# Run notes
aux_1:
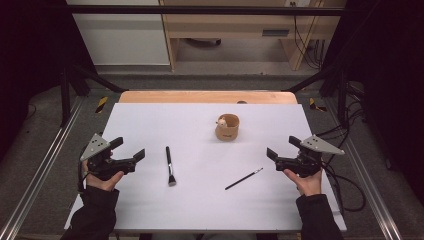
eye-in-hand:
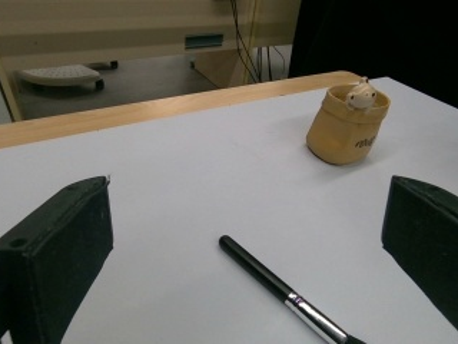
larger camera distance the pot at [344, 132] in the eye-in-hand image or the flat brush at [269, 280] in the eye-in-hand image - The pot.
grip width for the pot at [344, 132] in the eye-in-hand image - 7 cm.
